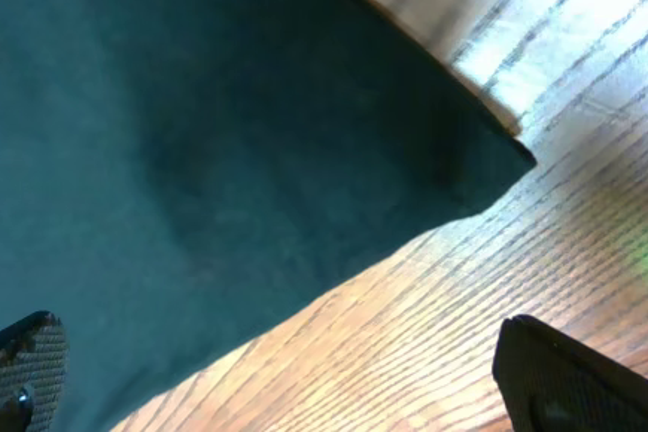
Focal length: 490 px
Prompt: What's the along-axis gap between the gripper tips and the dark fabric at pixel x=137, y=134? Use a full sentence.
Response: Looking down the gripper's axis, the fingertips are behind the dark fabric by 4.8 cm.

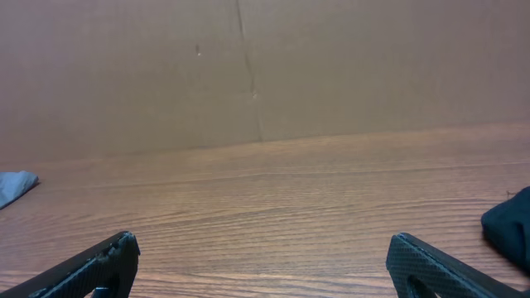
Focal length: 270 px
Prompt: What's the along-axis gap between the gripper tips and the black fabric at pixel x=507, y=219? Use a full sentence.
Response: Looking down the gripper's axis, the fingertips are behind the black fabric by 15.8 cm.

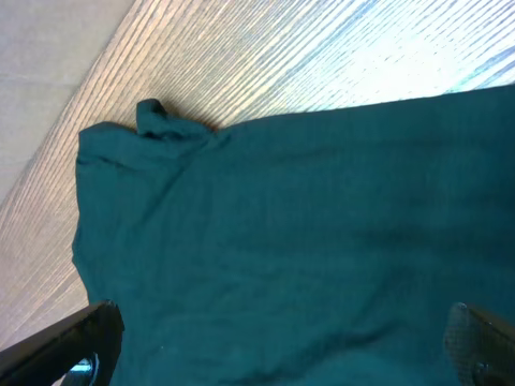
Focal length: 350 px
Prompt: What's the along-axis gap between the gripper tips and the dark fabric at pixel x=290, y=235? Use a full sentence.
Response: Looking down the gripper's axis, the fingertips are behind the dark fabric by 18.7 cm.

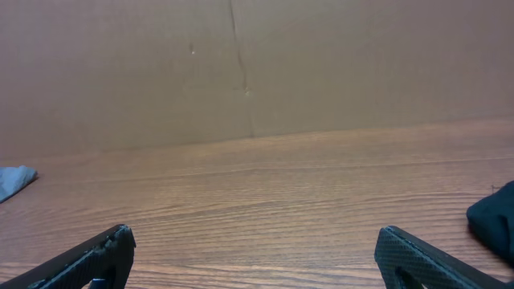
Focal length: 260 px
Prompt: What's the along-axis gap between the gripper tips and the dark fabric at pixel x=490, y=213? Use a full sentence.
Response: Looking down the gripper's axis, the fingertips are behind the dark fabric at pixel x=490, y=213 by 15.5 cm.

